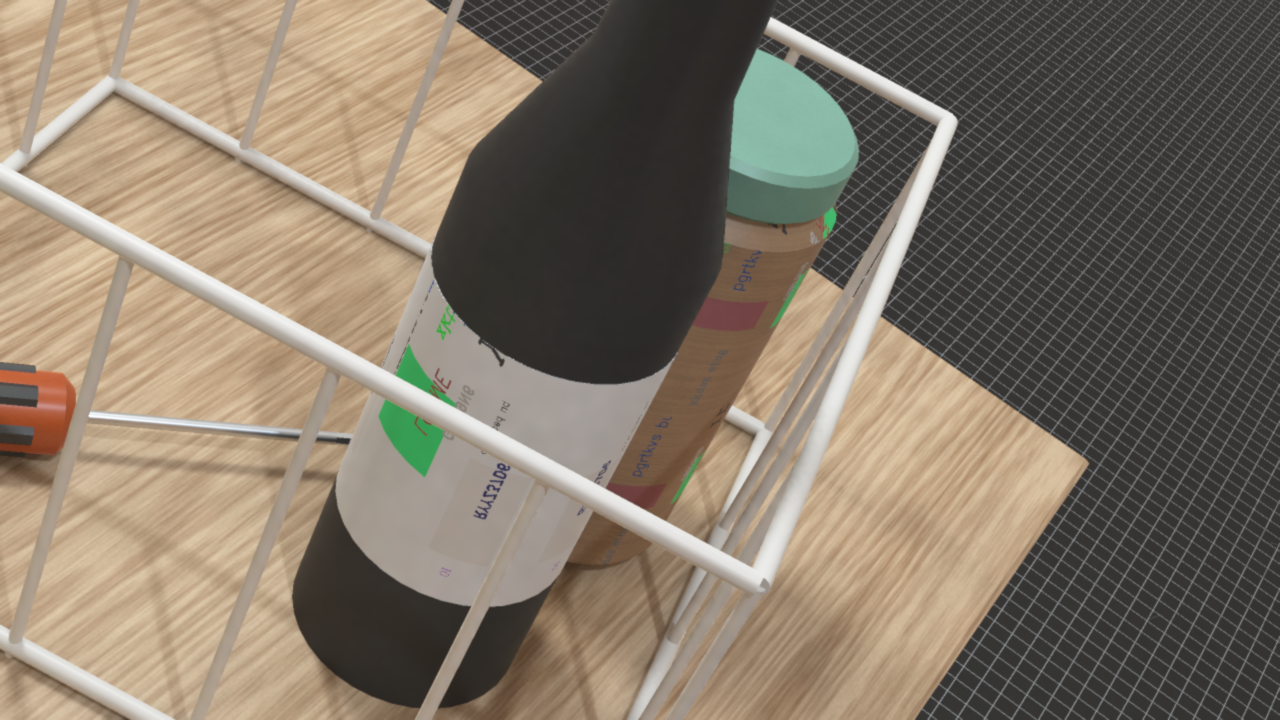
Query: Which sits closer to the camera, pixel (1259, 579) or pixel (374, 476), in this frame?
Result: Pixel (374, 476).
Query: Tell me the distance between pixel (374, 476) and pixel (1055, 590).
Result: 134.9 centimeters.
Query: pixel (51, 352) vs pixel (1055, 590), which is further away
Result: Pixel (1055, 590).
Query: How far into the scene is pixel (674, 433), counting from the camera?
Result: 53.0 centimeters.
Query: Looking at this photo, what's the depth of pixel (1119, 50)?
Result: 258.2 centimeters.
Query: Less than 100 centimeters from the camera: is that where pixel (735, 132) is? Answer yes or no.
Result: Yes.
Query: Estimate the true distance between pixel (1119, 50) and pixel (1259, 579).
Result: 92.4 centimeters.
